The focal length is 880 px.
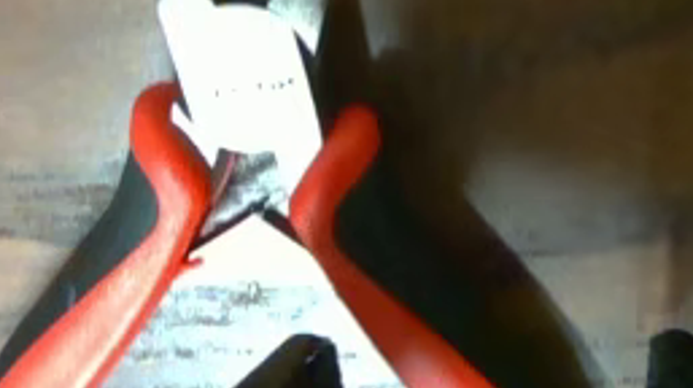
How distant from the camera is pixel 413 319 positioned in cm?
9.7

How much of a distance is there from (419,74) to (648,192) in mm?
29

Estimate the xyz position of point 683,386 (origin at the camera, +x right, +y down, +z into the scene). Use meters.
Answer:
(0.031, 0.018, 0.080)

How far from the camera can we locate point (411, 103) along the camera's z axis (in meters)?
0.095

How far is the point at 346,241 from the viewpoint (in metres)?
0.094

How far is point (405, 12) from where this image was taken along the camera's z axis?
9.0 centimetres

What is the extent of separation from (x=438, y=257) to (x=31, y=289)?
5.2 cm

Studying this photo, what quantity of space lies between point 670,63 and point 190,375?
0.237 feet

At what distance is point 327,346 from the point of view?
96 mm

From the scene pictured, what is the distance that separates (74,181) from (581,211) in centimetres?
5.9

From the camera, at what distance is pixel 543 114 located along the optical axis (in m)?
0.092

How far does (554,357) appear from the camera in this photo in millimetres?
108

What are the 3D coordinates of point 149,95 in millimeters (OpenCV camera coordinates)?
(-20, -11, 96)

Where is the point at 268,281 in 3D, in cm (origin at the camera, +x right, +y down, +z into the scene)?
(-0.9, 1.0, 11.0)

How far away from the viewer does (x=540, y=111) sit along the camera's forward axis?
92mm

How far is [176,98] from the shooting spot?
92mm

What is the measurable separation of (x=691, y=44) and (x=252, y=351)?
66 millimetres

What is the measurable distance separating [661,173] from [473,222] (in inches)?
0.87
